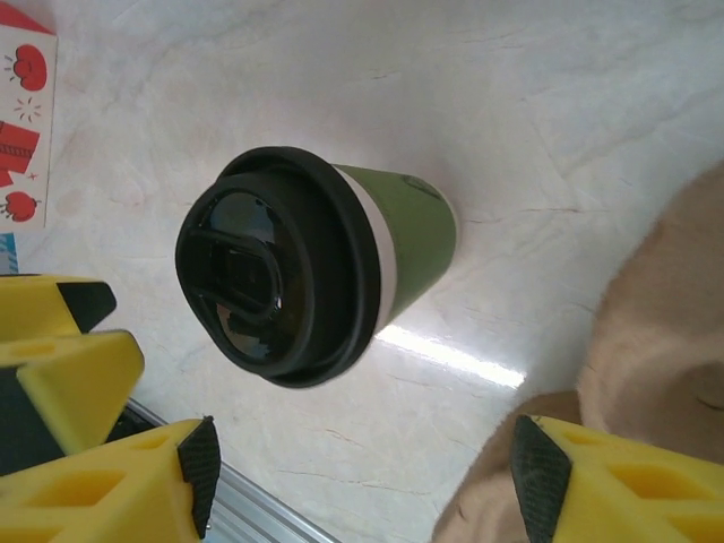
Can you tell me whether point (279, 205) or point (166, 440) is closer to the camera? point (166, 440)
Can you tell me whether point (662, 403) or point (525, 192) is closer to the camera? point (662, 403)
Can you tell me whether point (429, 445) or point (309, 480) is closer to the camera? point (429, 445)
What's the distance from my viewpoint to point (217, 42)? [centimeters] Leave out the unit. 30.6
